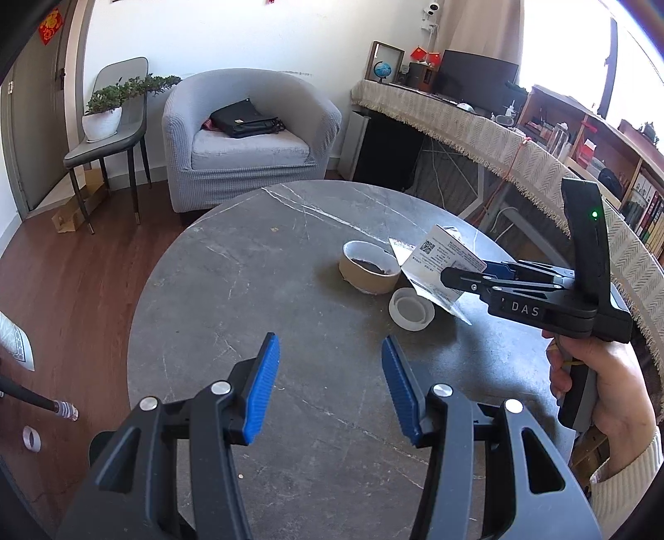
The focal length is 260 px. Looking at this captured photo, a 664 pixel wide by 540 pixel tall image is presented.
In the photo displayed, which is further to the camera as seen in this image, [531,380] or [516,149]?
[516,149]

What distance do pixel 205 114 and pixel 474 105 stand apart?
1.450 metres

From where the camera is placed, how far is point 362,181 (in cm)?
157.6

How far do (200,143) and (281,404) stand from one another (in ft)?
3.386

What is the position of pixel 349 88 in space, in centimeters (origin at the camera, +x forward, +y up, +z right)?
(132.5, 120.2, 12.8)

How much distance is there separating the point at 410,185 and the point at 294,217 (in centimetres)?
165.9

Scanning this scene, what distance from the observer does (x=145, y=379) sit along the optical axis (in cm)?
12.6

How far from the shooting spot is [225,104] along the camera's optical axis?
1024 millimetres

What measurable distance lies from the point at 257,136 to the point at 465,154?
34.41 inches

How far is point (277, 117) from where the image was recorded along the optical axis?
3.334ft

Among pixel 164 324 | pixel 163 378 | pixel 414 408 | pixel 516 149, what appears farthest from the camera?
pixel 516 149

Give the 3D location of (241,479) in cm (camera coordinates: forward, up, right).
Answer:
(10.2, -11.5, -4.9)

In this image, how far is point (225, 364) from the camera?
0.151m

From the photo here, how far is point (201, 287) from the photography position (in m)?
0.190

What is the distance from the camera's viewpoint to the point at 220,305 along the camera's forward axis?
0.599 feet

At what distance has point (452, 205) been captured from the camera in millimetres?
1410

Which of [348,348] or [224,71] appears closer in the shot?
[348,348]

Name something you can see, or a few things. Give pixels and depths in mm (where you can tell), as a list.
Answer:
- tape roll [369,268]
- round grey marble table [249,299]: 193 mm
- small white ring [412,309]
- package [444,261]: 210 mm
- cloth-covered desk [477,128]: 735 mm
